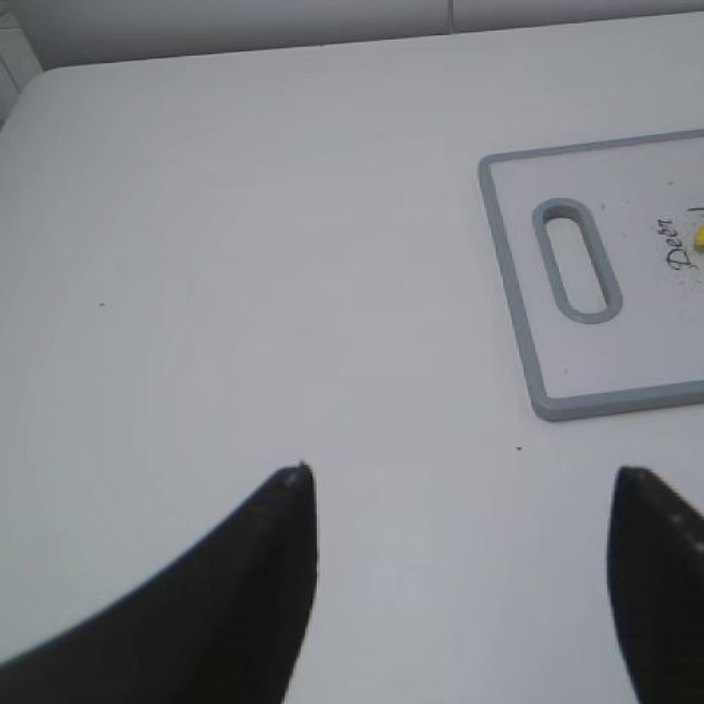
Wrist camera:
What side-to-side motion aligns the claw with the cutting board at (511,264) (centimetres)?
3.6 centimetres right
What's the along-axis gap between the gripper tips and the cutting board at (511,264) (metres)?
0.351 metres
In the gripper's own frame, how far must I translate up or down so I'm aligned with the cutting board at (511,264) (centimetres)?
5.0 centimetres down
